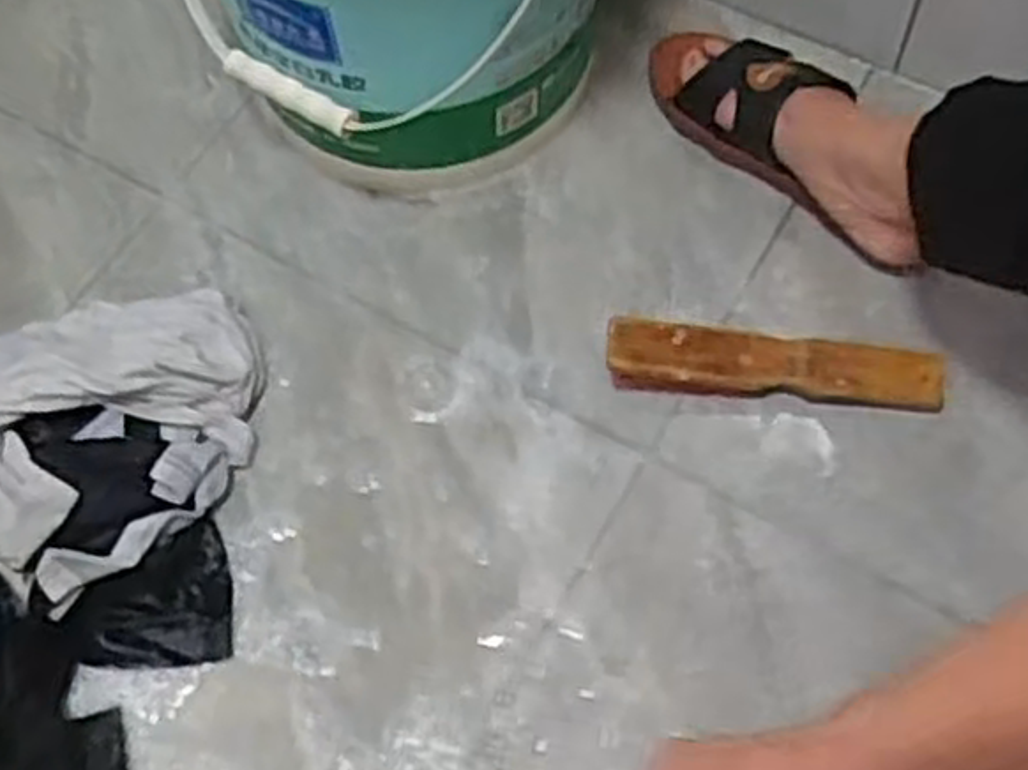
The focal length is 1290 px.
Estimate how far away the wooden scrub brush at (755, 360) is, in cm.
83.1
